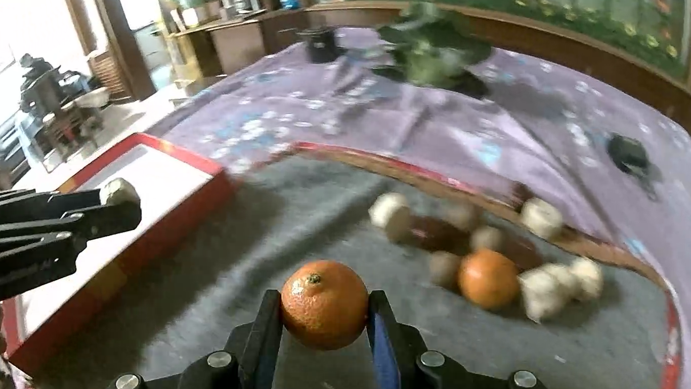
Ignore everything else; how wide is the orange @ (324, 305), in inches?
1.2 inches

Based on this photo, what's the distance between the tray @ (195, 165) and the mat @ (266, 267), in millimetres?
158 millimetres

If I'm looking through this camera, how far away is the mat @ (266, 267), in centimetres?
21.1 centimetres

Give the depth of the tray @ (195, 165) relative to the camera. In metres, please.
0.303 metres

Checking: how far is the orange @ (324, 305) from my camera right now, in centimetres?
10.2 centimetres

